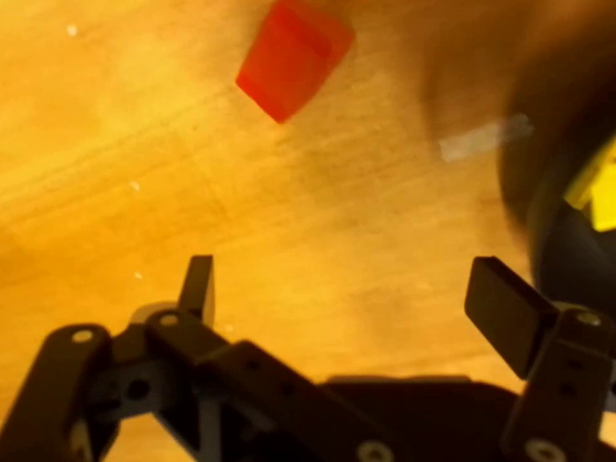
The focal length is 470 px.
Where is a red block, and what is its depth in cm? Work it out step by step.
Position in the image: (303, 42)
Edge pixels: (258, 34), (323, 82)
Size in the image = sqrt((323 - 258)**2 + (82 - 34)**2) = 81 px
Actual size ~ 3.3 cm
Distance = focal length * actual size / size in the image = 470 * 3.3 / 81 = 19.1 cm
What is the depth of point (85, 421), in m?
0.087
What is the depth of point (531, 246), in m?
0.213
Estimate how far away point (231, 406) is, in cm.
8.9
